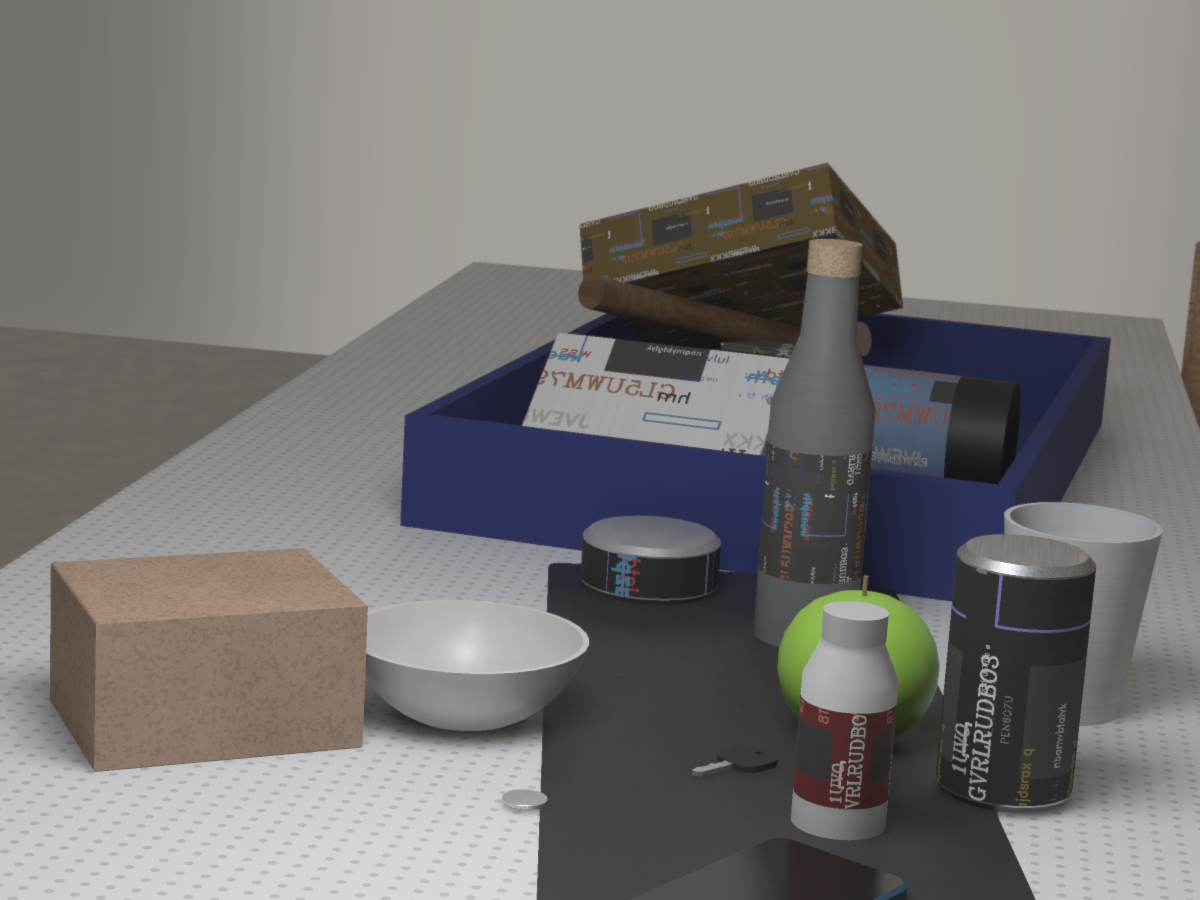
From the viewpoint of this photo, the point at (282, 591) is 121 centimeters away.
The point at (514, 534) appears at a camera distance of 160 centimeters.
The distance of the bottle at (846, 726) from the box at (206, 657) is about 31 centimeters.
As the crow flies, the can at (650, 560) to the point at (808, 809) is 36 centimeters.
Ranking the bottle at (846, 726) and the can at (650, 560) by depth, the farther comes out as the can.
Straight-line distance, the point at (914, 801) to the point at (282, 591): 32 centimeters.
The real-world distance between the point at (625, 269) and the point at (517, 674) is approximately 70 centimeters.
